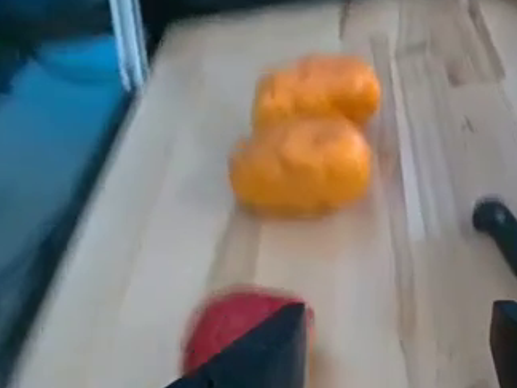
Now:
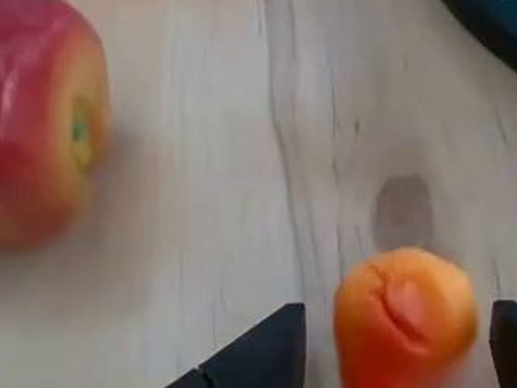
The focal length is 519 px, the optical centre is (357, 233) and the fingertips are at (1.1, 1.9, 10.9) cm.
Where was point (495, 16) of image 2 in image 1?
out of view
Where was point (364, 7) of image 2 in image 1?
[457, 266]
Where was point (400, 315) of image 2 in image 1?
out of view
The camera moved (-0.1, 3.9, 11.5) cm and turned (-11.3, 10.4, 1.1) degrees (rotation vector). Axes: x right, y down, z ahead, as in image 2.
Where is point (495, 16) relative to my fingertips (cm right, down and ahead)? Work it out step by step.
Match in image 1: out of view, so can't triangulate
Depth by eye ≈ 16.4 cm
Right of the camera = (x − centre x) × depth ÷ focal length = (495 − 357) × 16.4 ÷ 519 = 4.4 cm
Down from the camera = (y − centre y) × depth ÷ focal length = (16 − 233) × 16.4 ÷ 519 = -6.9 cm
Offset = (right, down, depth) − fingertips = (4.4, -6.9, 16.4) − (1.1, 1.9, 10.9) = (3.3, -8.8, 5.5) cm
Between the fingers? no
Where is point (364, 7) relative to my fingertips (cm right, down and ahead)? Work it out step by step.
Match in image 1: (457, 266)
Lens distortion: small
Corrected for the turn = (457, 266) rotated by (11.3, -10.4, -1.1) degrees = (361, 162)
Shift in y = 162 − 7 = 155 px
Pixels from centre = 162 − 233 = -71 px
Depth = (focal length × move down − pixels from centre × move ahead) ÷ shift = (519 × 3.9 − (-71) × 11.5) ÷ 155 = (2024.1 − (-816.5)) ÷ 155 = 2840.6 ÷ 155 = 18.3 cm
Right of the camera = (x − centre x) × depth ÷ focal length = (364 − 357) × 18.3 ÷ 519 = 0.2 cm
Down from the camera = (y − centre y) × depth ÷ focal length = (7 − 233) × 18.3 ÷ 519 = -8.0 cm
Offset = (right, down, depth) − fingertips = (0.2, -8.0, 18.3) − (1.1, 1.9, 10.9) = (-0.9, -9.9, 7.4) cm
Between the fingers? no
